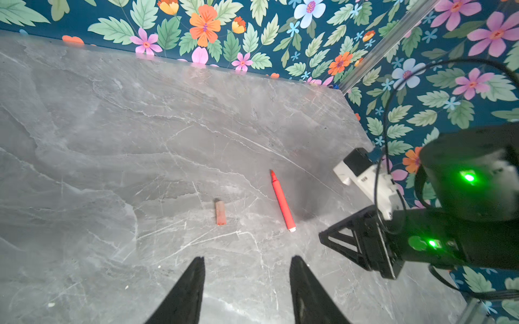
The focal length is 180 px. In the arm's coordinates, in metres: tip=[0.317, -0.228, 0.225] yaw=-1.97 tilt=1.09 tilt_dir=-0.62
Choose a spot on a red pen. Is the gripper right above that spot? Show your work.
Red pen: pixel (285, 211)
Where the gripper would land: (187, 284)
Offset right in the picture ≈ 0.165 m
Offset up in the picture ≈ 0.116 m
Picture right, in the arm's axes = (cos(yaw), sin(yaw)) = (cos(-1.97), sin(-1.97)) = (-0.389, -0.921)
Picture up, in the arm's axes = (-sin(yaw), cos(yaw)) = (0.921, -0.389)
Move = offset right × picture right + offset up × picture up = 0.165 × (-0.389, -0.921) + 0.116 × (0.921, -0.389) = (0.043, -0.197) m
Goal = tip + move = (0.317, -0.228) + (0.043, -0.197) = (0.360, -0.425) m
Length of the move = √(0.043² + (-0.197)²) = 0.202 m
Lined up (within 0.02 m)? 0.202 ≥ 0.02, so no
